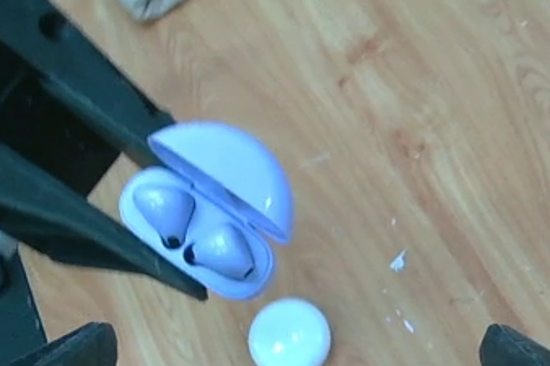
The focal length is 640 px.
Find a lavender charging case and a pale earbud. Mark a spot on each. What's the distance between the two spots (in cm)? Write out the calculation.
Lavender charging case: at (236, 181), depth ≈ 16.5 cm
Pale earbud: at (168, 209), depth ≈ 17.1 cm
Gap in the image plane ≈ 2.0 cm
Depth gap = 17.1 - 16.5 = 0.6 cm
Distance = √(gap in the image plane² + depth gap²) = √(2.0² + 0.6²) = 2.1 cm
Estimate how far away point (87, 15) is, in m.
0.505
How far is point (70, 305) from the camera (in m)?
0.418
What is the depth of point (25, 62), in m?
0.185
